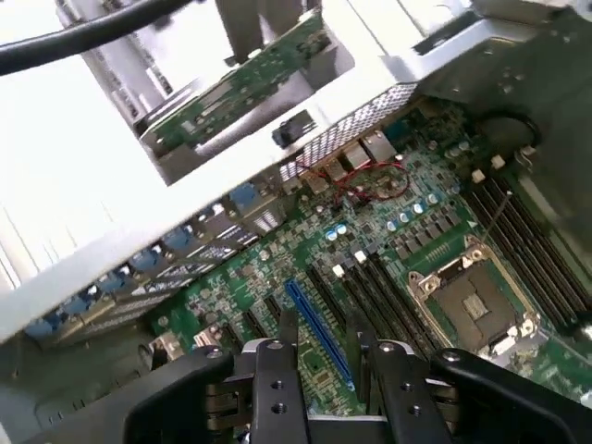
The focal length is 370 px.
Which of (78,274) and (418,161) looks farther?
(418,161)

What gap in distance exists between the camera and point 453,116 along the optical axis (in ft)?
1.019

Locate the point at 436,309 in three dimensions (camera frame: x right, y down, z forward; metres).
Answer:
(0.113, 0.067, 0.292)

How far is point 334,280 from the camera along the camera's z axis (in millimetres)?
298

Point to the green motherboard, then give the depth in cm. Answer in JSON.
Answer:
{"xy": [389, 249], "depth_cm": 29.9}

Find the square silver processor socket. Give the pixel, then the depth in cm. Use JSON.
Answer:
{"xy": [474, 300], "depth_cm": 29.2}

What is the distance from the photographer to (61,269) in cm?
15.4

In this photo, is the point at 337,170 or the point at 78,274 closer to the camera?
the point at 78,274

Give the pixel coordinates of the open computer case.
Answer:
[305, 153]

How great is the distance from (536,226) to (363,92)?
8.88 inches

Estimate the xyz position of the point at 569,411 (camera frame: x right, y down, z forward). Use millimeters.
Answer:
(59, 40, 77)

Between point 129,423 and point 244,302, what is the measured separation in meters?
0.229

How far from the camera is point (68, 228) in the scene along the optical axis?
0.318 meters

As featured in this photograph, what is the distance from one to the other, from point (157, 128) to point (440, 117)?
0.230 metres

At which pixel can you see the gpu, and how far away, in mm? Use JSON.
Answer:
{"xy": [242, 82], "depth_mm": 268}

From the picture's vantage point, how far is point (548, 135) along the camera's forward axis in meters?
0.248

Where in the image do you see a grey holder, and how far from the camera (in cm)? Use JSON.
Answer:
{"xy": [181, 163], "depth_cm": 30.9}

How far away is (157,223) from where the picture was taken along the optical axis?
0.156 meters

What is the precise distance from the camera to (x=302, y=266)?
30.1 cm

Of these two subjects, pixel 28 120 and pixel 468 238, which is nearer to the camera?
pixel 468 238

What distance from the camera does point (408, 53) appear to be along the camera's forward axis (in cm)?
17.6

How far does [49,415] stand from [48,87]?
0.301 meters
